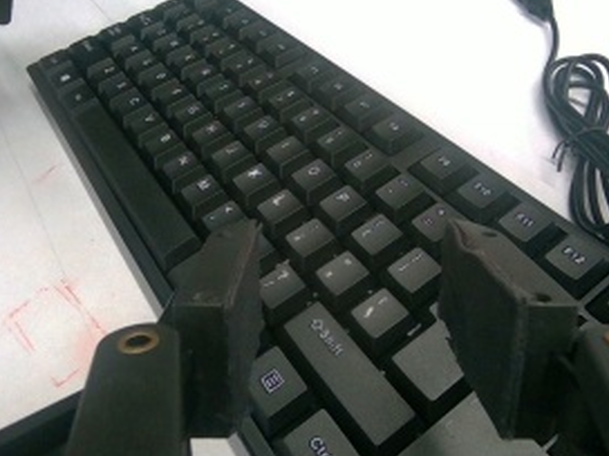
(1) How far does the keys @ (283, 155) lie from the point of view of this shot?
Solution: 198 millimeters.
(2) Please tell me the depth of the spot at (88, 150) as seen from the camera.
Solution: 227 millimeters.
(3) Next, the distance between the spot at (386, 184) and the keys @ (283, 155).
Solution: 45 millimeters.
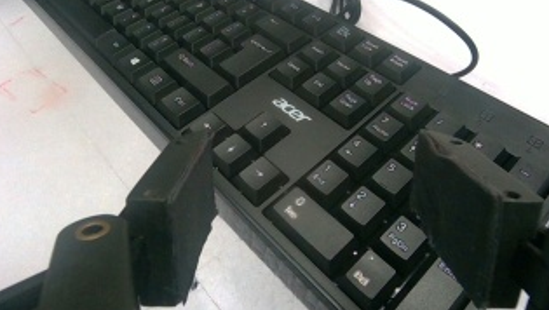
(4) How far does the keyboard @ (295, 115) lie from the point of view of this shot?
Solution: 186 millimeters.
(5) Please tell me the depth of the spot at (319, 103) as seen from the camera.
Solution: 188 millimeters.
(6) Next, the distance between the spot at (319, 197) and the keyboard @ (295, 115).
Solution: 48 millimeters.
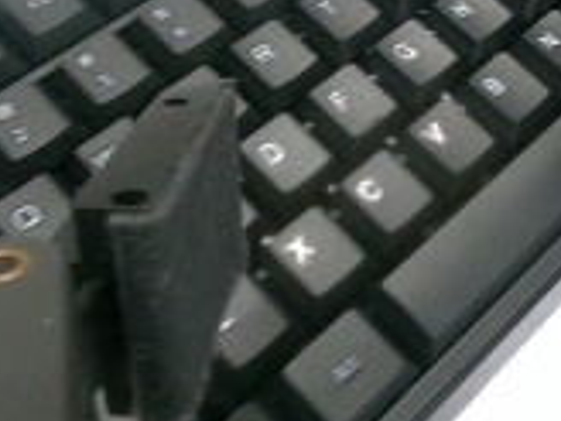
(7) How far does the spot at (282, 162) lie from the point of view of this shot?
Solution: 144 millimeters.
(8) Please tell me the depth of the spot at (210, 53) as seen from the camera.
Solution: 158 millimeters.
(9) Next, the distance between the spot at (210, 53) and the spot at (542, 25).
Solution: 74 millimeters.
